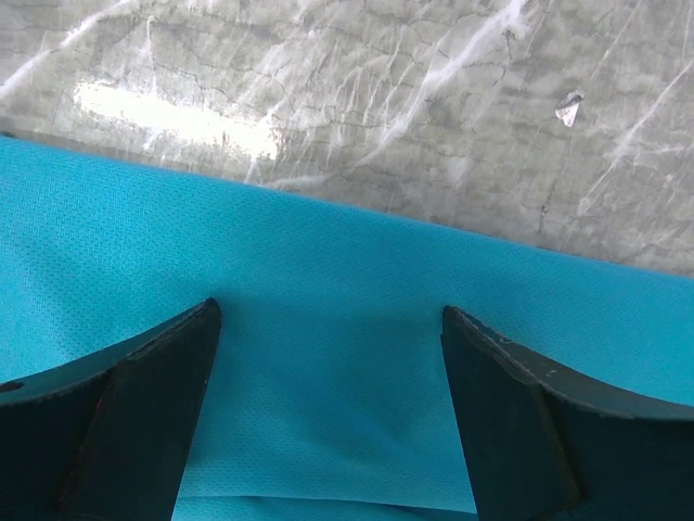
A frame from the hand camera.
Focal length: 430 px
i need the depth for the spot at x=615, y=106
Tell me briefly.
Relative to the camera, the spot at x=615, y=106 sits at a depth of 15.8 cm.
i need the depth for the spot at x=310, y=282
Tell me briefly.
Relative to the camera, the spot at x=310, y=282 sits at a depth of 15.3 cm.
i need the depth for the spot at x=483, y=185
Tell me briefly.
Relative to the camera, the spot at x=483, y=185 sits at a depth of 15.7 cm.
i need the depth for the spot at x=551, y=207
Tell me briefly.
Relative to the camera, the spot at x=551, y=207 sits at a depth of 16.2 cm.
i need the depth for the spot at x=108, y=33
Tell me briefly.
Relative to the camera, the spot at x=108, y=33 sits at a depth of 13.3 cm.
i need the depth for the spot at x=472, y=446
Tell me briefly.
Relative to the camera, the spot at x=472, y=446 sits at a depth of 11.3 cm.
